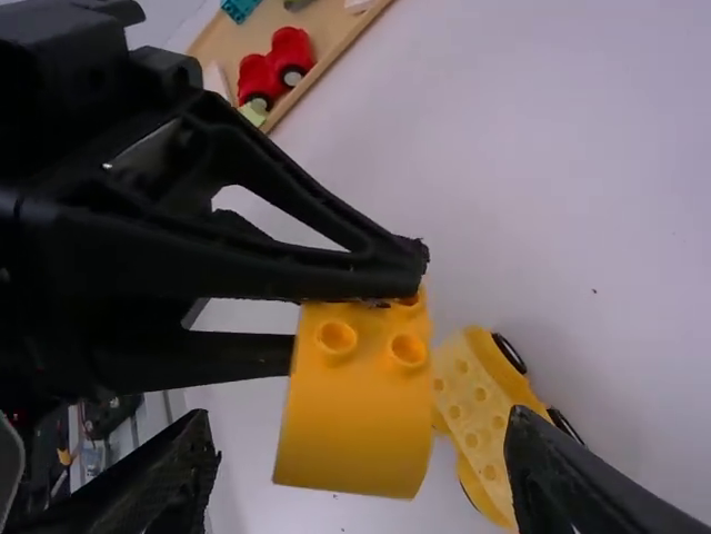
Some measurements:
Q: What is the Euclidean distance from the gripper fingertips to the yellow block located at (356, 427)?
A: 0.006 m
